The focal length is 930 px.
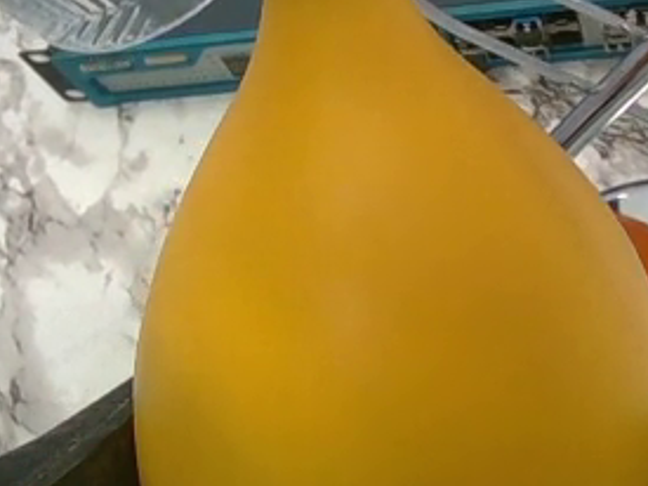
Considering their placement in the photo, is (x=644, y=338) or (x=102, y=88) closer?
(x=644, y=338)

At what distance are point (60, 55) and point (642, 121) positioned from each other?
0.975ft

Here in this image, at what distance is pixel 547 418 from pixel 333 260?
0.026m

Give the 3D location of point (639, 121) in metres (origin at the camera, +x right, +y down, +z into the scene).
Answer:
(0.142, -0.055, 0.403)

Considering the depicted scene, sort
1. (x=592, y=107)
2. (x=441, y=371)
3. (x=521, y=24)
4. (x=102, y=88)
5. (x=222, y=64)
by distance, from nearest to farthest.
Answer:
(x=441, y=371)
(x=592, y=107)
(x=521, y=24)
(x=222, y=64)
(x=102, y=88)

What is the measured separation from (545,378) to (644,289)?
0.022m

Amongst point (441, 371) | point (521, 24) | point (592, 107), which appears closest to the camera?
point (441, 371)

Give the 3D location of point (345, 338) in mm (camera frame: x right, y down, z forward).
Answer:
(2, 9, 87)

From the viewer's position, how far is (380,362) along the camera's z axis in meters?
0.086

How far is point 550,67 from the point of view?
1.386 feet

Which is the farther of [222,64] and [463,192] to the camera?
[222,64]

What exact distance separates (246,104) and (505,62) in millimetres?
370

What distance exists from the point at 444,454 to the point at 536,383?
1.1 cm

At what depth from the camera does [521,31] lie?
418 millimetres

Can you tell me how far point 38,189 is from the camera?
52.6cm

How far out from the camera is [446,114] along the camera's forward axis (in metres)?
0.089

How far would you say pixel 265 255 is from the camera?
0.090m

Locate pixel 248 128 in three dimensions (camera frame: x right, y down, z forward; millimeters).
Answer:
(-7, -11, 93)

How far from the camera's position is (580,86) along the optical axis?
0.416 metres

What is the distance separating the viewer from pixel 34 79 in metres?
0.573

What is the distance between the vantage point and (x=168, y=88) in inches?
20.19

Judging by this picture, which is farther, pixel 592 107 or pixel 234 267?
pixel 592 107
